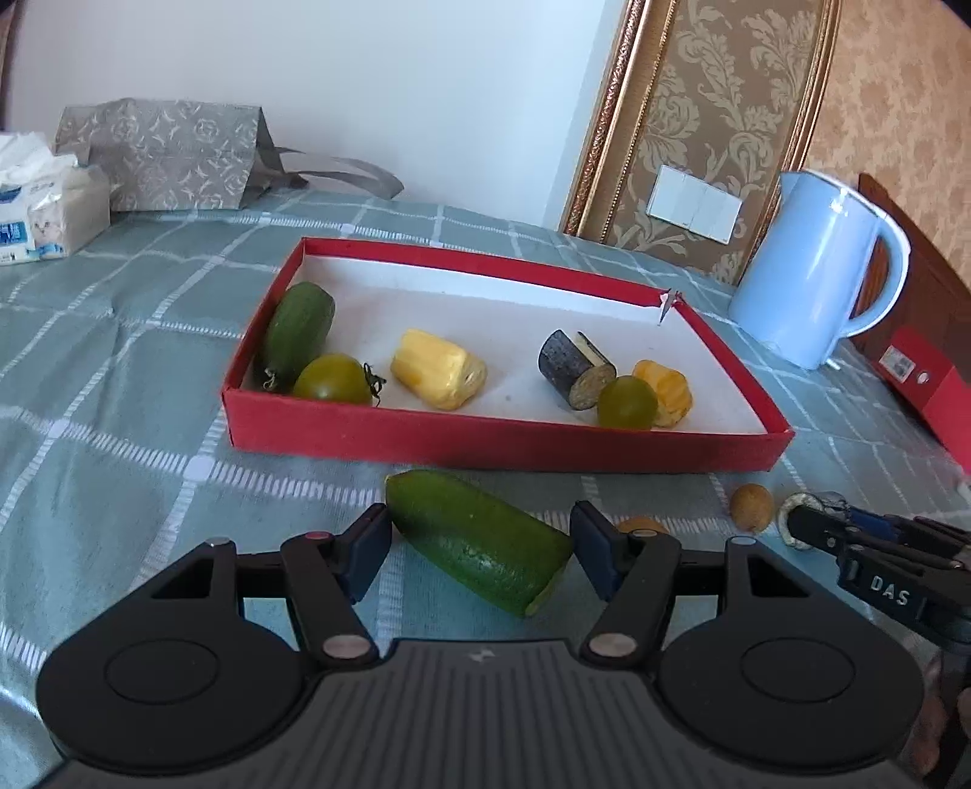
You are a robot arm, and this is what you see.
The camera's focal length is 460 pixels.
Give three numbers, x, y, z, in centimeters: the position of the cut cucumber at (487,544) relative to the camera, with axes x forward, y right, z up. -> (13.2, 0.2, -4.2)
